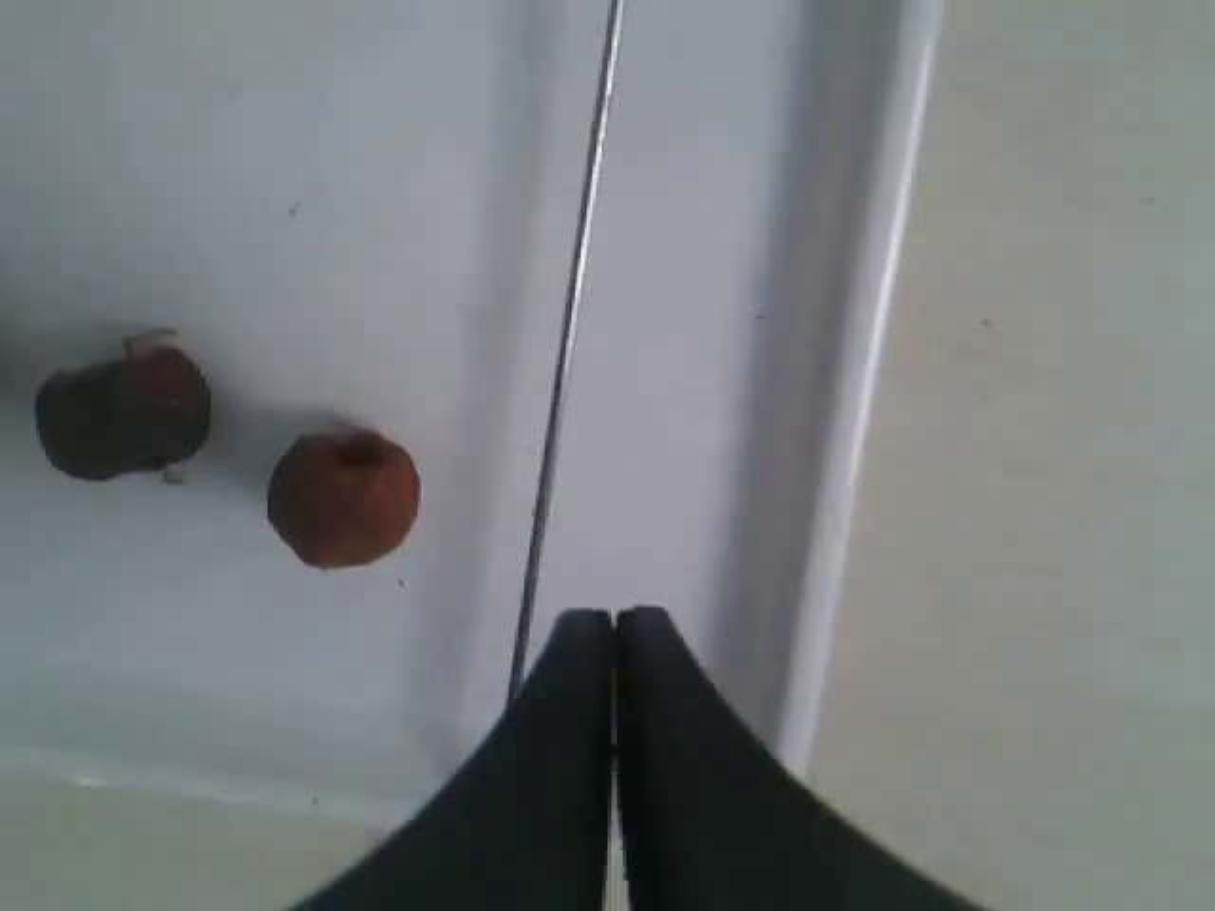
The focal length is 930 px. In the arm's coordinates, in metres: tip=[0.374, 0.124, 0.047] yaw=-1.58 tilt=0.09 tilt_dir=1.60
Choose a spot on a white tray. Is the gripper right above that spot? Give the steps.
White tray: pixel (327, 190)
Going straight down, the gripper lands at: (636, 493)
Offset right in the image ≈ -0.056 m
Offset up in the image ≈ 0.051 m
Image right, in the arm's axes = (cos(yaw), sin(yaw)) = (cos(-1.58), sin(-1.58)) = (-0.009, -1.000)
Image up, in the arm's axes = (-sin(yaw), cos(yaw)) = (1.000, -0.009)
Move = offset right × image right + offset up × image up = -0.056 × (-0.009, -1.000) + 0.051 × (1.000, -0.009) = (0.052, 0.056) m
Goal = tip + move = (0.374, 0.124) + (0.052, 0.056) = (0.426, 0.180) m
Length of the move = √(0.052² + 0.056²) = 0.076 m
Lined up (within 0.02 m)? 0.076 ≥ 0.02, so no
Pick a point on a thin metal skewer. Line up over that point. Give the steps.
Thin metal skewer: pixel (538, 549)
Going straight down, the gripper lands at: (636, 493)
Offset right in the image ≈ -0.018 m
Offset up in the image ≈ -0.012 m
Image right, in the arm's axes = (cos(yaw), sin(yaw)) = (cos(-1.58), sin(-1.58)) = (-0.009, -1.000)
Image up, in the arm's axes = (-sin(yaw), cos(yaw)) = (1.000, -0.009)
Move = offset right × image right + offset up × image up = -0.018 × (-0.009, -1.000) + (-0.012) × (1.000, -0.009) = (-0.012, 0.018) m
Goal = tip + move = (0.374, 0.124) + (-0.012, 0.018) = (0.362, 0.142) m
Length of the move = √((-0.012)² + 0.018²) = 0.022 m
Lined up before moving (within 0.02 m)? 0.022 ≥ 0.02, so no
